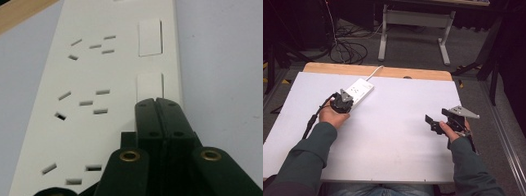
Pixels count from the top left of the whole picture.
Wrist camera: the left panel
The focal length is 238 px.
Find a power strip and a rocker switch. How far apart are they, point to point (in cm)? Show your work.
Power strip: pixel (87, 109), depth ~ 13.0 cm
Rocker switch: pixel (151, 88), depth ~ 12.8 cm
Offset in the image plane ~ 3.6 cm
Depth offset = 13.0 - 12.8 = 0.2 cm
Straight-line distance = sqrt(offset in the image plane**2 + depth offset**2) = sqrt(3.6**2 + 0.2**2) = 3.6 cm
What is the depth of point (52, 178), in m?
0.12
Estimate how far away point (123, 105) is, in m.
0.13
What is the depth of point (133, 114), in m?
0.12
